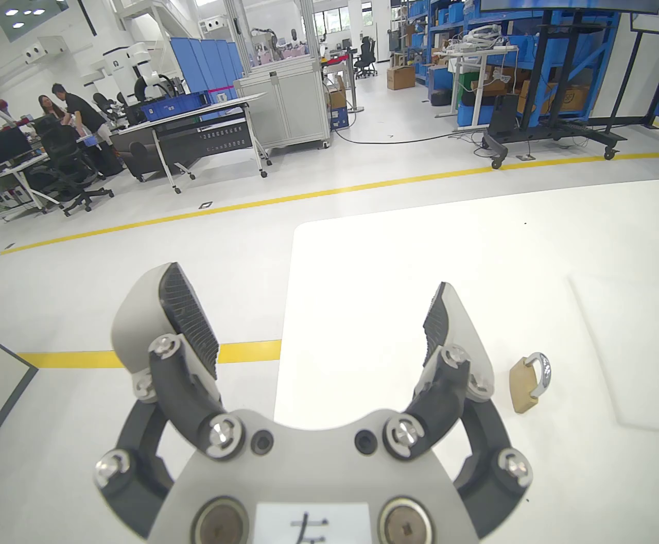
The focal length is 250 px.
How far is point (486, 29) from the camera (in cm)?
238.3
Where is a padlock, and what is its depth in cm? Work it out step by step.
Position in the image: (526, 385)
Edges: (530, 355), (530, 408)
Span in pixels = 408 - 355 = 53 px
Actual span ≈ 4.8 cm
Depth = focal length · actual span / span in pixels = 250 · 4.8 / 53 = 22.6 cm
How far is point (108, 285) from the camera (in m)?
1.80
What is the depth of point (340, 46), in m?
5.88
